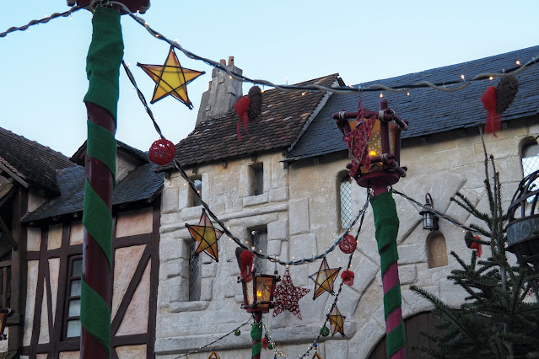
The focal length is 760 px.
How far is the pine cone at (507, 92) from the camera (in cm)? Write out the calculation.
Edge pixels: (514, 75), (497, 112)
Actual size ≈ 28.0 cm
Size in the image = √((514 − 497)² + (112 − 75)²) = 41 px
Distance = focal length × actual size ÷ size in the image = 760 × 28.0 ÷ 41 = 519.0 cm
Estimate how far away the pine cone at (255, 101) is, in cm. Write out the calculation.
Edge pixels: (254, 85), (254, 120)
Actual size ≈ 27.1 cm
Size in the image = 120 − 85 = 35 px
Distance = focal length × actual size ÷ size in the image = 760 × 27.1 ÷ 35 = 588.5 cm
